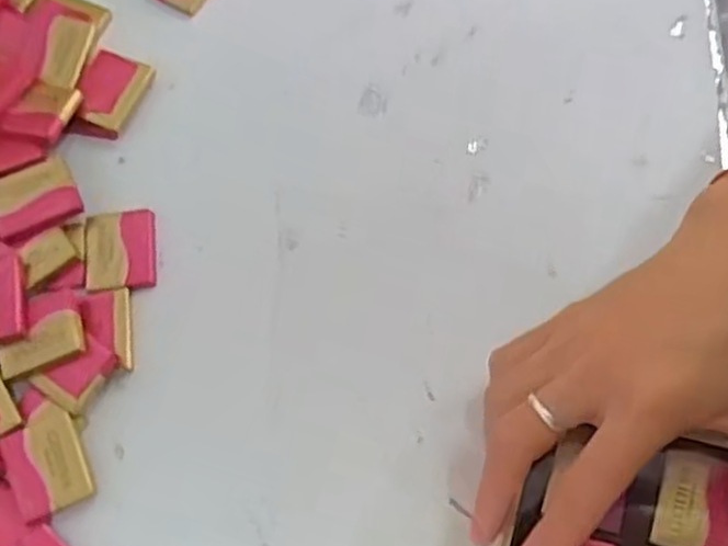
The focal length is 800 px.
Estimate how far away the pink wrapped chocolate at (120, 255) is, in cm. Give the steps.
Opposite edges: (132, 210), (132, 291)
True size ≈ 3.8 cm
Size in pixels = 291 − 210 = 81 px
Distance from the camera = focal length × true size ÷ size in pixels = 800 × 3.8 ÷ 81 = 37.5 cm
